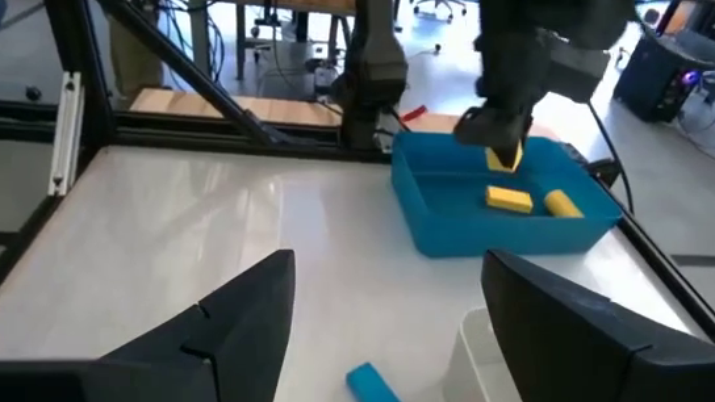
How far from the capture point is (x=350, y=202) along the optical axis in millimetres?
552

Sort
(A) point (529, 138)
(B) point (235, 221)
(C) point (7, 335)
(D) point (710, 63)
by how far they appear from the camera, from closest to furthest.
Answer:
(C) point (7, 335) → (B) point (235, 221) → (A) point (529, 138) → (D) point (710, 63)

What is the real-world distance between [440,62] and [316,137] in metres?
2.893

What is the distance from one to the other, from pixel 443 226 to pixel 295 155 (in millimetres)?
258

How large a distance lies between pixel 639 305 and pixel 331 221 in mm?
362

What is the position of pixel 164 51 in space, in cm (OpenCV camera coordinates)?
(-22.8, -17.7, 50.5)

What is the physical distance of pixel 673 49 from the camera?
2.829 m

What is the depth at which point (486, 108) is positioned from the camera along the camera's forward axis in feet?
1.236

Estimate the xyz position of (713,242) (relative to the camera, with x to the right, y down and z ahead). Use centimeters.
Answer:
(166.1, 19.3, 198.1)

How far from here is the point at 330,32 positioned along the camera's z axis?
2835mm

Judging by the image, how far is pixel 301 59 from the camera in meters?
2.783

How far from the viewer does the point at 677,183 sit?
2370 mm

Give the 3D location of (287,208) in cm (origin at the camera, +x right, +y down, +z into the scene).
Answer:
(-8.6, 0.9, 52.8)

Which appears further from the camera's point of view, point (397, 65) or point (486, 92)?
point (397, 65)

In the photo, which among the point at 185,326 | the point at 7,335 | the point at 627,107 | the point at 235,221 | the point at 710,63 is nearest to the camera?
the point at 185,326

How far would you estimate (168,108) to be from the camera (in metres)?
0.664

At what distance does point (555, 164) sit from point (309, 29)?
2692mm

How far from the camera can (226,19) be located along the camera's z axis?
2.853 meters

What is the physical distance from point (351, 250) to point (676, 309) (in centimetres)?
37.4

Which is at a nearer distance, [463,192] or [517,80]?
[517,80]

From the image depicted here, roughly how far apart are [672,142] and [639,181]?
2.415ft

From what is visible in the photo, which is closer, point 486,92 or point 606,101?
point 486,92

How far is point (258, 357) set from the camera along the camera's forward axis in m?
0.077
